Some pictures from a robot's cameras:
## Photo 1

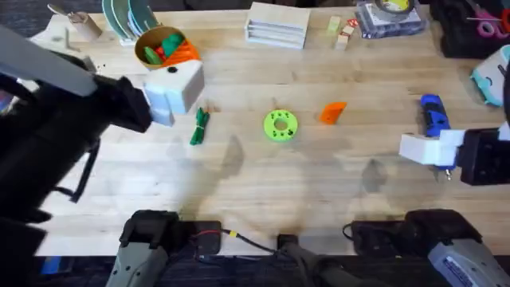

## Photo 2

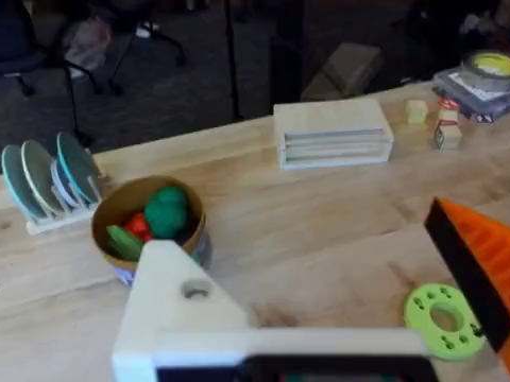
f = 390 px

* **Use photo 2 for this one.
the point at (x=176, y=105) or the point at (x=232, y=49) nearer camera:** The point at (x=232, y=49).
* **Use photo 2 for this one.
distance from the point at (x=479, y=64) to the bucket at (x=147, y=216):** 67.6 cm.
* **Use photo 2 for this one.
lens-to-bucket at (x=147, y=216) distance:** 49.2 cm.
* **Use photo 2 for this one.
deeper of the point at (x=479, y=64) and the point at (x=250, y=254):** The point at (x=479, y=64).
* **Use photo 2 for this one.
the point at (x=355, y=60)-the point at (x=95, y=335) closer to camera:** The point at (x=95, y=335).
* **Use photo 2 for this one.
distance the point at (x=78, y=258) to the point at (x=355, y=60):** 209.9 cm.
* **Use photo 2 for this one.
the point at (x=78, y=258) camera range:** 55.3 cm.
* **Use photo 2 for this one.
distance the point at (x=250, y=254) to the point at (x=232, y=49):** 127.2 cm.
